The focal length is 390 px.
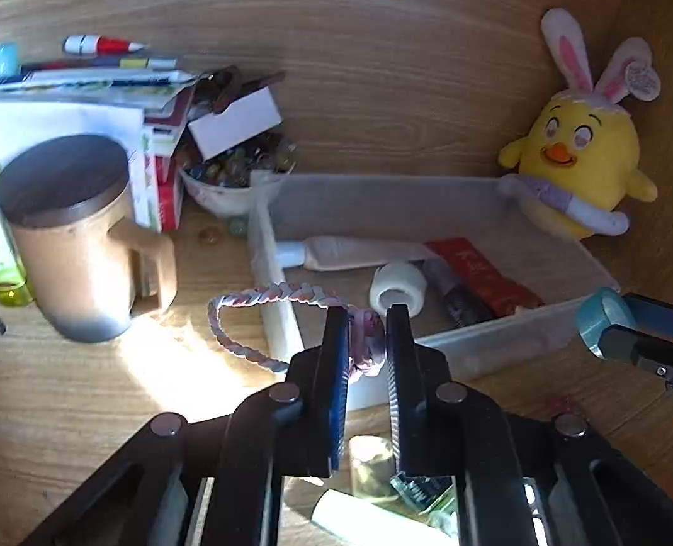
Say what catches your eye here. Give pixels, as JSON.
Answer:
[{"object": "wooden counter", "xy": [55, 418]}]

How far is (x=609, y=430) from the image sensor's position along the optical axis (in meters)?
0.233

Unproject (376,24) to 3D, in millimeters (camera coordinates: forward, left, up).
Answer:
(319, -36, 240)

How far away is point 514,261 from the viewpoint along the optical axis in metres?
0.364

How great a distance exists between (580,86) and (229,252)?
436mm

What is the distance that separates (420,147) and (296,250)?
0.227m

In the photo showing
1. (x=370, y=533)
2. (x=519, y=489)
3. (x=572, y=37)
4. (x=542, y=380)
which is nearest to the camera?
(x=519, y=489)

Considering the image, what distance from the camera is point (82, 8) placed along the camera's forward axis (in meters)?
0.232

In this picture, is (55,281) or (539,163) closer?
(55,281)

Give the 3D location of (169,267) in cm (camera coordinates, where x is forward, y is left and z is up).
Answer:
(20.1, 9.2, 0.1)

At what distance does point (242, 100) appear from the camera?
281mm

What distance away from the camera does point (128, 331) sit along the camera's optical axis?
9.58 inches

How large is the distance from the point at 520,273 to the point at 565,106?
0.662 feet

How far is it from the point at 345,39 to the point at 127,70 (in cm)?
20.9

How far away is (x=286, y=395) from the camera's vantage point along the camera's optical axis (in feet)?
0.262

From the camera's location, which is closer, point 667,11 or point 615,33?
point 667,11

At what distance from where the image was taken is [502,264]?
366mm

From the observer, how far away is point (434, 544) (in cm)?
17.4
